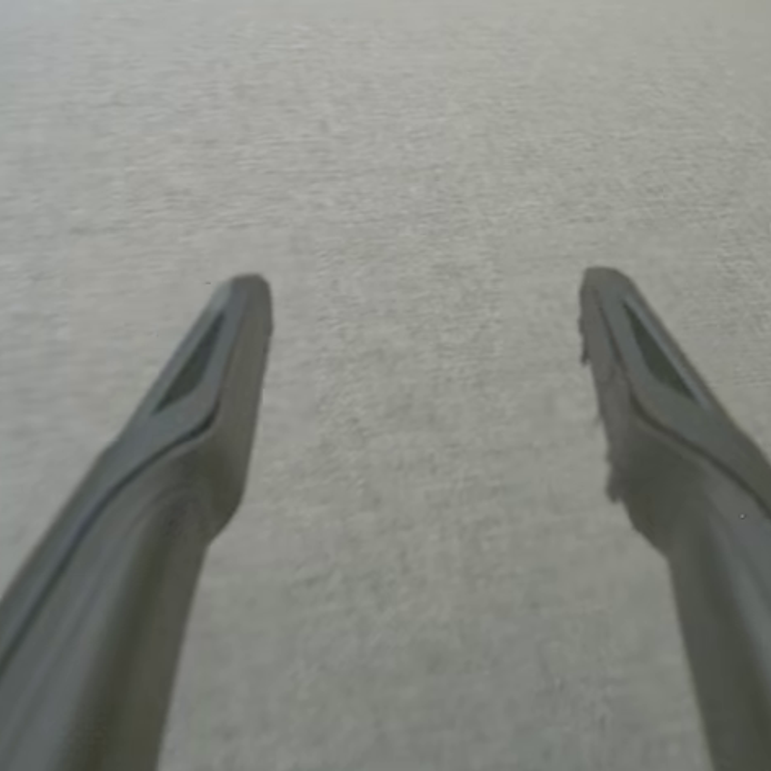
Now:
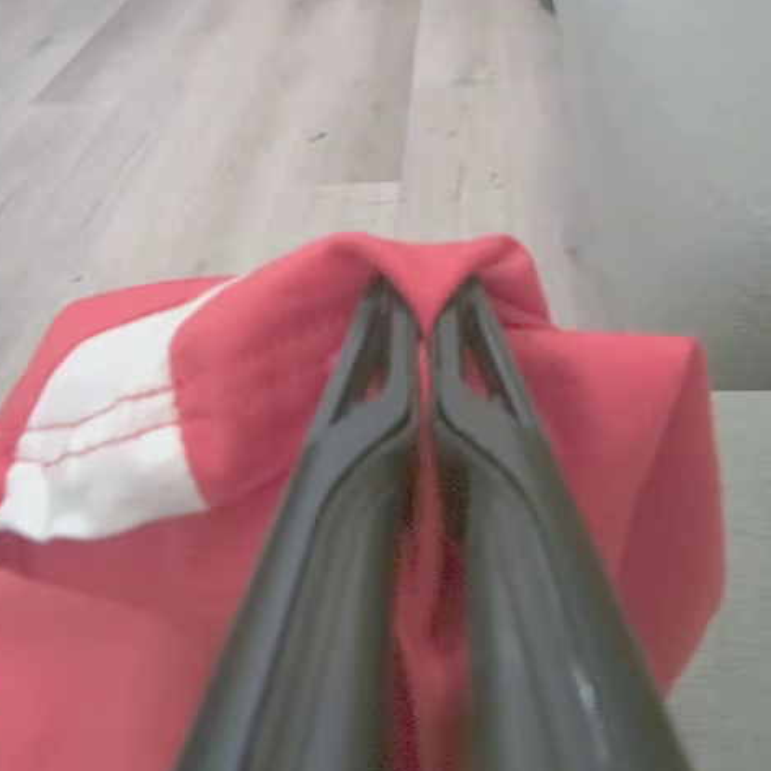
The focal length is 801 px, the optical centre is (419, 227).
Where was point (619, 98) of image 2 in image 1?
out of view
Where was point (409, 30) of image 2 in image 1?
out of view
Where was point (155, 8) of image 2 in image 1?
out of view
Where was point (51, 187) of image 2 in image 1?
out of view
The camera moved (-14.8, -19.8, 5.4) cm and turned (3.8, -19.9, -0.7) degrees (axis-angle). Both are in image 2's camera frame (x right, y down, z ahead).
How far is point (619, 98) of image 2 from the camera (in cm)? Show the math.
In image 1: out of view, so can't triangulate
Depth ~ 83.2 cm
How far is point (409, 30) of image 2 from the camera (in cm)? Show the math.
In image 1: out of view, so can't triangulate
Depth ~ 170.6 cm
